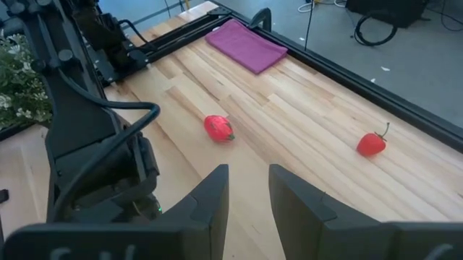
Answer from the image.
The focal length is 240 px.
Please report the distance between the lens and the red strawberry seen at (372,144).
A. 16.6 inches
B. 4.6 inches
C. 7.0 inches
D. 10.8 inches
A
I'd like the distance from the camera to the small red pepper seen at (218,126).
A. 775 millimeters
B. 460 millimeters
B
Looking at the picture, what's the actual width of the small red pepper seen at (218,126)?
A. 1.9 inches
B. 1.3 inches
A
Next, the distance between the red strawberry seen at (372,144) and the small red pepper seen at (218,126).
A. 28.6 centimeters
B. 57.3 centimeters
A
